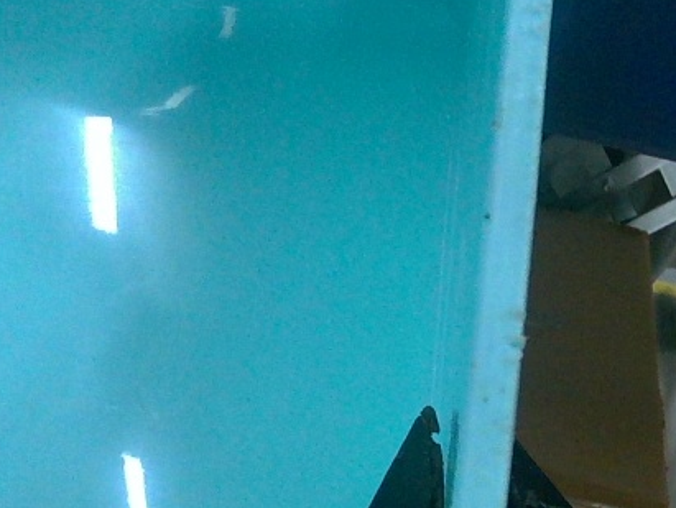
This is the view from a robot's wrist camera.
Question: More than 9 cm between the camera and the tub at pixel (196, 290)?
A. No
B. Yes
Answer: B

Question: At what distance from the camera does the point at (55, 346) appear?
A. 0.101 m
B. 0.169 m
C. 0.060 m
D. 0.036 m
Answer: B

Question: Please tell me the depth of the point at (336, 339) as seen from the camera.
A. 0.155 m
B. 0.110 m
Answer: A

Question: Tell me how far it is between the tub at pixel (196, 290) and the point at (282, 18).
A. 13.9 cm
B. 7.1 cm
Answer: B

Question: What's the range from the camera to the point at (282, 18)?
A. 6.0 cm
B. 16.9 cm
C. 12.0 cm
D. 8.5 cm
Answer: B

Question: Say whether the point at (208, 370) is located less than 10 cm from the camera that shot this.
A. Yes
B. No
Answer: B

